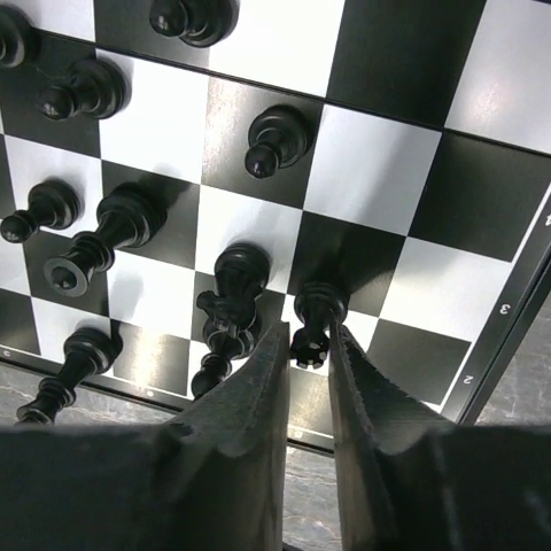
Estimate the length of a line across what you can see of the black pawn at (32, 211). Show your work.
Real span ≈ 2.3 cm
Endpoints: (3, 221), (77, 197)
Span in the image = sqrt((77 - 3)^2 + (221 - 197)^2) = 78 px
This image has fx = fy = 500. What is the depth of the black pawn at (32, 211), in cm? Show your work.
Distance from the camera = focal length * real span / span in the image = 500 * 2.3 / 78 = 14.7 cm
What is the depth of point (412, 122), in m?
0.129
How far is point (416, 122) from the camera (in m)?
0.128
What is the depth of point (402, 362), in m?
0.172
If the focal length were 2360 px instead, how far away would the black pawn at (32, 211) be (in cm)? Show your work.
Distance from the camera = focal length * real span / span in the image = 2360 * 2.3 / 78 = 69.6 cm
